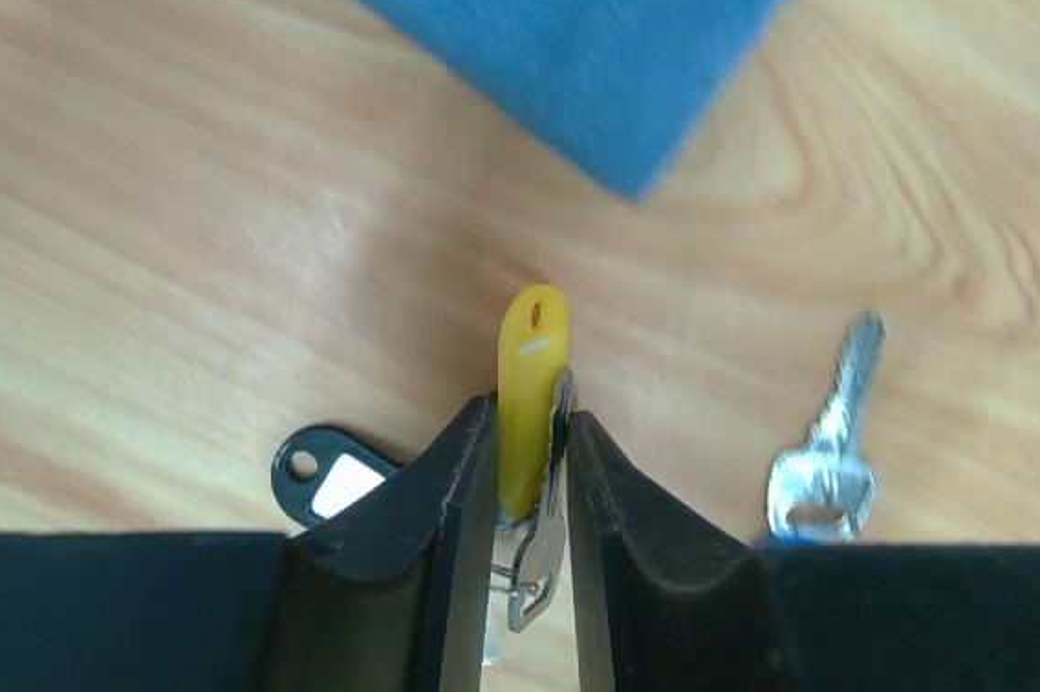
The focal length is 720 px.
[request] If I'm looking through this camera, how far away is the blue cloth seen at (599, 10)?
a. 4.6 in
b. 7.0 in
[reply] a.
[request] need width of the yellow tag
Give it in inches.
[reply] 0.4 in
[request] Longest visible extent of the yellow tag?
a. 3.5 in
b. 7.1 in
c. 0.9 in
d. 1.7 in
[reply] d.
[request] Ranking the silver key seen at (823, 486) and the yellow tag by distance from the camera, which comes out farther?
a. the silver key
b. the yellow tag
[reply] a.
